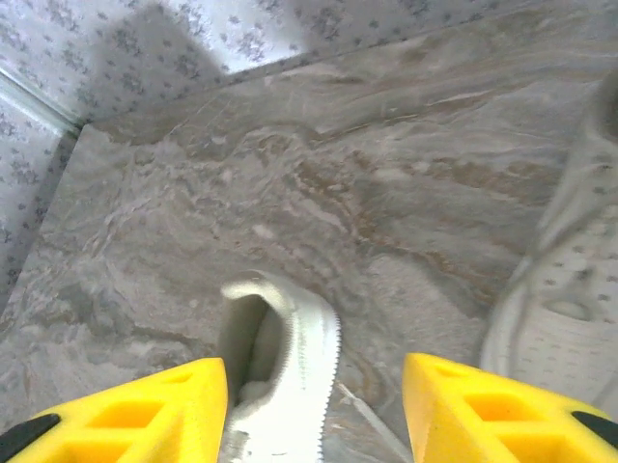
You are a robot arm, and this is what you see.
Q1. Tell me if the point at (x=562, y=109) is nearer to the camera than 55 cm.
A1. yes

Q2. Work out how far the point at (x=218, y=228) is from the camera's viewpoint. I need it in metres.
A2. About 0.463 m from the camera.

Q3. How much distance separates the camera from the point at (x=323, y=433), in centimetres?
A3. Looks like 31.9 cm.

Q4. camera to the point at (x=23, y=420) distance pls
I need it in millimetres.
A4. Roughly 460 mm from the viewpoint.

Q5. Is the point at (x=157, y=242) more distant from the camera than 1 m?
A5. no

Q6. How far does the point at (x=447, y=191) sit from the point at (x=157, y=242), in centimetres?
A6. It comes to 36.2 cm.

